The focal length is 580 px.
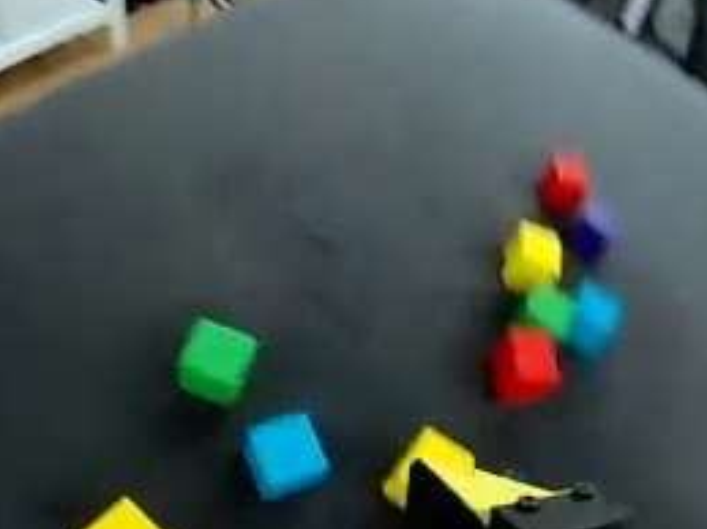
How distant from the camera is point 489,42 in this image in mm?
615

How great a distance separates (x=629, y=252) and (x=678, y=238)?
79 millimetres

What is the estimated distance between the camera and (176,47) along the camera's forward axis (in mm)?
487

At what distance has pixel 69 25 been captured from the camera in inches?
58.89

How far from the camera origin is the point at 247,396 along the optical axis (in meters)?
0.298

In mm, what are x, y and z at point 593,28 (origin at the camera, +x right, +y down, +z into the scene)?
(366, -325, 733)

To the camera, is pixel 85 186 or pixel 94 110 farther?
pixel 94 110

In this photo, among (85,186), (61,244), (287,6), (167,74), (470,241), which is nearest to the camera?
(61,244)

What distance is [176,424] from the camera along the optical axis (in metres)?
0.279

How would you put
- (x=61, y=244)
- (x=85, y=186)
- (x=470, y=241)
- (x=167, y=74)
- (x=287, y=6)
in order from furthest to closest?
(x=287, y=6) > (x=167, y=74) > (x=470, y=241) > (x=85, y=186) > (x=61, y=244)

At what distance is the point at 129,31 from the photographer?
174.0 cm

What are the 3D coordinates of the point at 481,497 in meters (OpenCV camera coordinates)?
(0.024, 0.040, 0.093)

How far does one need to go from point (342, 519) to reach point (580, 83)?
21.28 inches

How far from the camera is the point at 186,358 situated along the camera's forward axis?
0.891 ft

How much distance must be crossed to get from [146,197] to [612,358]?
341 mm

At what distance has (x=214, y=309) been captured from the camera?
0.326m

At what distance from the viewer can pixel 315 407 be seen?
0.997 feet

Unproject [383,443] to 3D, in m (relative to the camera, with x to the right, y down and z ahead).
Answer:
(0.019, 0.095, 0.300)

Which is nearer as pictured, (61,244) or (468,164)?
(61,244)

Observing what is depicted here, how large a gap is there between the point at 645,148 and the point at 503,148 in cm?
19.7

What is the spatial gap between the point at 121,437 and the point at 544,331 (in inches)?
9.70

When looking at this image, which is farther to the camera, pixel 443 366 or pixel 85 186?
pixel 85 186

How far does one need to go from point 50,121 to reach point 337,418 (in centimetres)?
31.5
